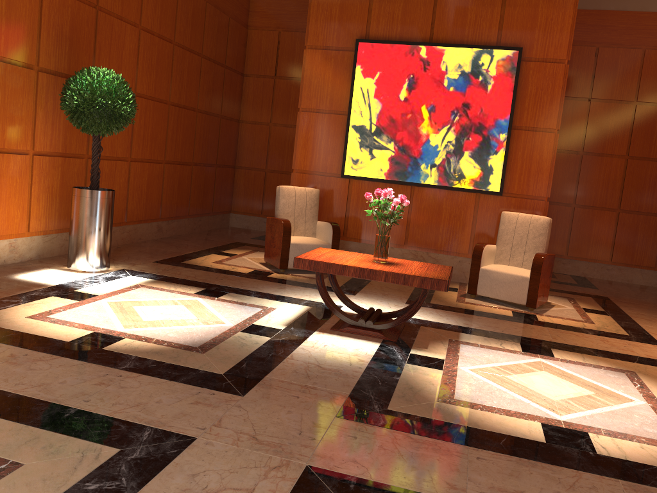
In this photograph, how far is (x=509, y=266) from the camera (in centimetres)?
614

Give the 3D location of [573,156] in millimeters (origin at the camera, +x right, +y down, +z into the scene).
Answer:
(3720, -1015, 8640)

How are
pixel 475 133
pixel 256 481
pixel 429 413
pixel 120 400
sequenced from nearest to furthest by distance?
pixel 256 481
pixel 120 400
pixel 429 413
pixel 475 133

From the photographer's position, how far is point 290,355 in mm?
3708

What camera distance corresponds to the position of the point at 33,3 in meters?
5.25

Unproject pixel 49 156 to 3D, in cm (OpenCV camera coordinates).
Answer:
(-281, -68, 573)

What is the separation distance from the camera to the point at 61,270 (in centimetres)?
538

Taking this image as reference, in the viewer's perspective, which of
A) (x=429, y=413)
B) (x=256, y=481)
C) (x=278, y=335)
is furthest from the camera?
(x=278, y=335)

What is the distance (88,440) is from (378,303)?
3397 millimetres

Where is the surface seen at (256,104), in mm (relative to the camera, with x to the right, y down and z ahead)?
(-1243, -2062, 9875)

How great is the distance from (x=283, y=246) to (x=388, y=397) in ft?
11.1

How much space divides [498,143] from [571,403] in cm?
397

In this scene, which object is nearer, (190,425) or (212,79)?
(190,425)

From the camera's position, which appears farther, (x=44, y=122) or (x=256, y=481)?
(x=44, y=122)

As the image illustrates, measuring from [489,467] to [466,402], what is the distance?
725 mm

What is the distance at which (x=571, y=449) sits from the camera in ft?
9.16

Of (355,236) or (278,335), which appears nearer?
(278,335)

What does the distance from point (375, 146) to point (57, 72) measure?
3.65 meters

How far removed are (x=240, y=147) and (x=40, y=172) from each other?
15.3 feet

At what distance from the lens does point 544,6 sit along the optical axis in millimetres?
6590

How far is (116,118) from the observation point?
5405 millimetres

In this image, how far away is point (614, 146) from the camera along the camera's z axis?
27.8 ft

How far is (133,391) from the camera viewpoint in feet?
9.51
